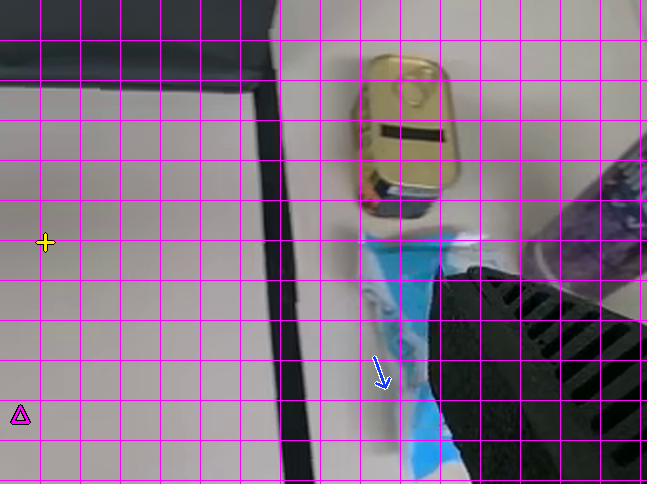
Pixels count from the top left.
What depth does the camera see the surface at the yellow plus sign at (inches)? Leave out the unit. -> 17.6
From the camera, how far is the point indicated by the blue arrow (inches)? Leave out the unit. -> 18.0
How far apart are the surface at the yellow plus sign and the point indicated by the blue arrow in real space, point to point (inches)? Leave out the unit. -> 8.8
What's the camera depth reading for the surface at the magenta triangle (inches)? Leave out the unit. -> 15.8
